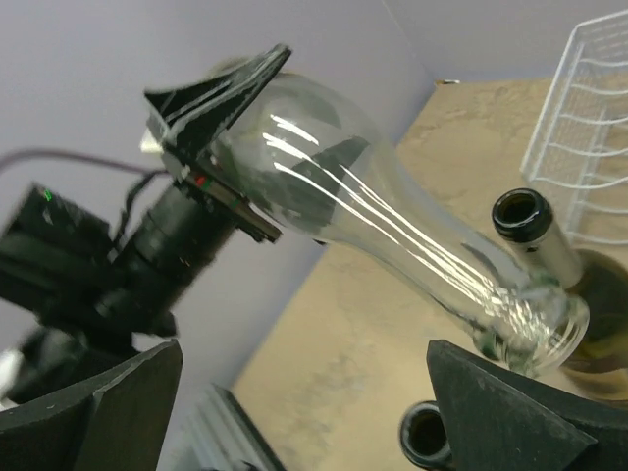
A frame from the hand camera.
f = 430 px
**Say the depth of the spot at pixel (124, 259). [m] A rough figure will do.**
Roughly 0.28 meters

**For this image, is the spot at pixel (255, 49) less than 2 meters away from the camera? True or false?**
True

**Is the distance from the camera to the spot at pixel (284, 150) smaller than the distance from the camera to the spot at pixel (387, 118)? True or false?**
True

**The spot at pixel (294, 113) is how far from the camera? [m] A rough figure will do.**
Roughly 0.23 meters

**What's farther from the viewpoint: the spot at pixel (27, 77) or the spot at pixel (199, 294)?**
The spot at pixel (199, 294)

